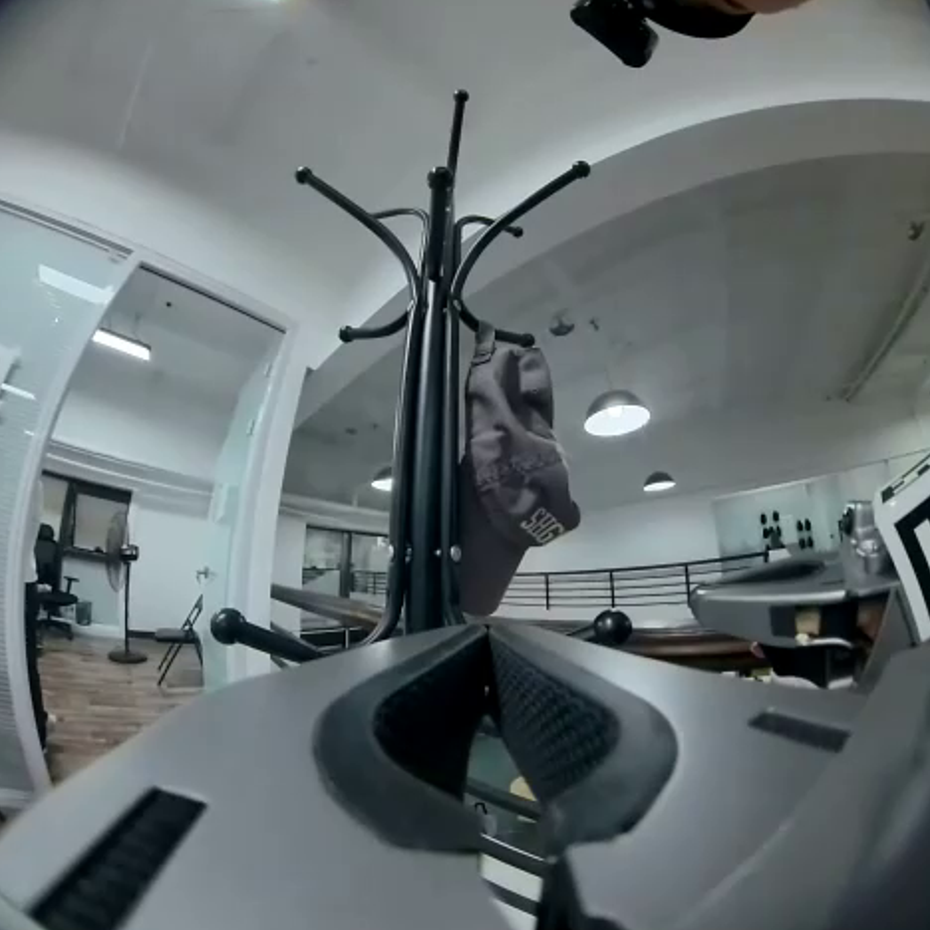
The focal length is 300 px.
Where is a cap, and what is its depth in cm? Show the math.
Position in the image: (507, 467)
Endpoints: (464, 470), (569, 472)
Size in the image = sqrt((569 - 464)**2 + (472 - 470)**2) = 105 px
Physical size ~ 8.6 cm
Depth = focal length * physical size / size in the image = 300 * 8.6 / 105 = 24.6 cm
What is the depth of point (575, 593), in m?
5.87
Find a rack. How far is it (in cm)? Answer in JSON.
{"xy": [428, 392], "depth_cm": 24.7}
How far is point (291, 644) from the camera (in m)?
0.16
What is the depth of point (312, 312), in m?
1.51
